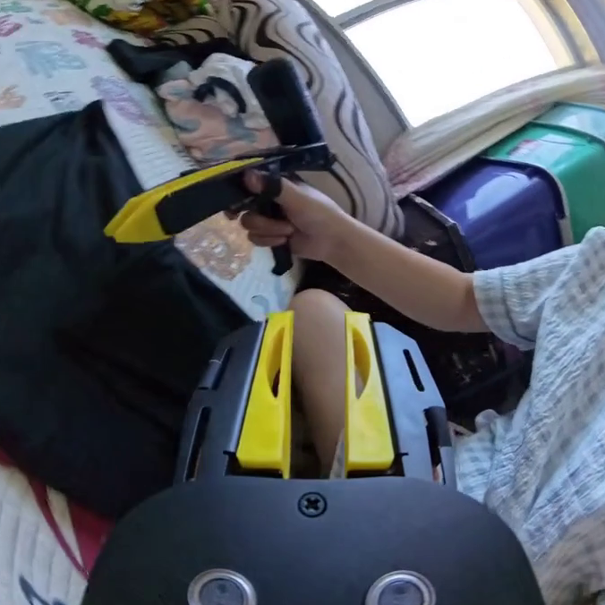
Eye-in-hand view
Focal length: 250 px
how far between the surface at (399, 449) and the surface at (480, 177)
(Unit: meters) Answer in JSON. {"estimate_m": 0.994}
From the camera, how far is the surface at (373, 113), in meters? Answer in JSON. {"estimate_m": 0.908}
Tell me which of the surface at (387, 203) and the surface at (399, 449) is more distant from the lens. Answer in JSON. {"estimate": "surface at (387, 203)"}
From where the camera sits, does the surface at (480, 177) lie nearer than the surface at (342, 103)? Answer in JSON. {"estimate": false}
